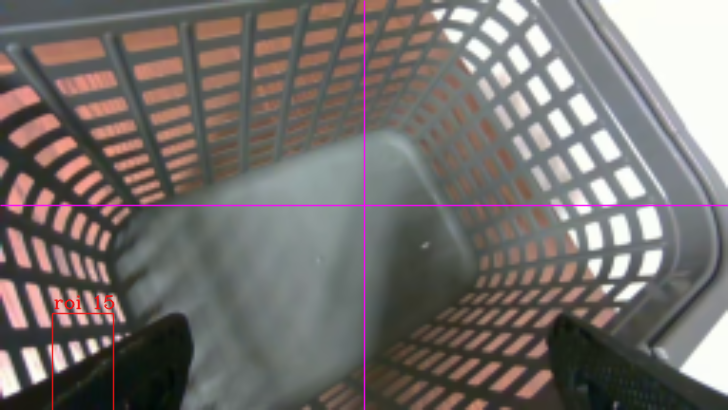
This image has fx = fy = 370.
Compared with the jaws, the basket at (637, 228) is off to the right.
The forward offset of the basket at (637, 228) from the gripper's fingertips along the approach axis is 0.18 meters.
